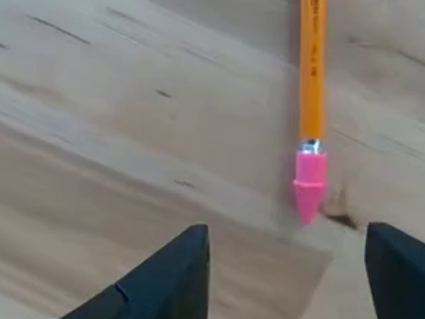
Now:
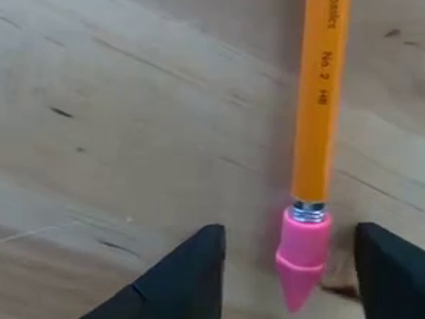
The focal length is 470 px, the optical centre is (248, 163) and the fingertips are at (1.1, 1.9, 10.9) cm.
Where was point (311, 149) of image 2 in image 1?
[310, 104]
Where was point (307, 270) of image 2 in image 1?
[313, 186]
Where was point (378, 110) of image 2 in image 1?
[350, 88]
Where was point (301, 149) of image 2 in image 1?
[303, 105]
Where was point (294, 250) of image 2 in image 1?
[303, 172]
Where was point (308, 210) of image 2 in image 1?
[310, 144]
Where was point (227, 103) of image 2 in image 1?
[258, 85]
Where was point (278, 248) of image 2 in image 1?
[293, 178]
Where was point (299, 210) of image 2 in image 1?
[305, 144]
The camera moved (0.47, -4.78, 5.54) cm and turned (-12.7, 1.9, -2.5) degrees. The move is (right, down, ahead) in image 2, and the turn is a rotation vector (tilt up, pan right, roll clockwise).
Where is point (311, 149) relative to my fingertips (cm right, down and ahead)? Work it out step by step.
In image 1: (310, 104)
Lens distortion: small
Corrected for the turn = (310, 104) rotated by (12.7, -1.9, 2.5) degrees = (302, -4)
Shift in y = -4 − 149 = -153 px
Pixels from centre = -4 − 163 = -167 px
Depth = (focal length × move down − pixels from centre × move ahead) ÷ shift = (470 × (-4.78) − (-167) × 5.54) ÷ (-153) = (-2246.6 − (-925.18)) ÷ (-153) = -1321.42 ÷ (-153) = 8.6 cm
Right of the camera = (x − centre x) × depth ÷ focal length = (311 − 248) × 8.6 ÷ 470 = 1.2 cm
Down from the camera = (y − centre y) × depth ÷ focal length = (149 − 163) × 8.6 ÷ 470 = -0.3 cm
From the fingertips = (right, down, depth) − fingertips = (1.2, -0.3, 8.6) − (1.1, 1.9, 10.9) = (0.1, -2.2, -2.3) cm
Between the fingers? no
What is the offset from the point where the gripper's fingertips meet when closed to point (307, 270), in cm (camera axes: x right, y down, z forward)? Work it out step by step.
In image 1: (313, 186)
Lens distortion: small
Corrected for the turn = (313, 186) rotated by (12.7, -1.9, 2.5) degrees = (299, 84)
Shift in y = 84 − 270 = -186 px
Pixels from centre = 84 − 163 = -79 px
Depth = (focal length × move down − pixels from centre × move ahead) ÷ shift = (470 × (-4.78) − (-79) × 5.54) ÷ (-186) = (-2246.6 − (-437.66)) ÷ (-186) = -1808.94 ÷ (-186) = 9.7 cm
Right of the camera = (x − centre x) × depth ÷ focal length = (307 − 248) × 9.7 ÷ 470 = 1.2 cm
Down from the camera = (y − centre y) × depth ÷ focal length = (270 − 163) × 9.7 ÷ 470 = 2.2 cm
From the fingertips = (right, down, depth) − fingertips = (1.2, 2.2, 9.7) − (1.1, 1.9, 10.9) = (0.1, 0.3, -1.2) cm
Between the fingers? yes
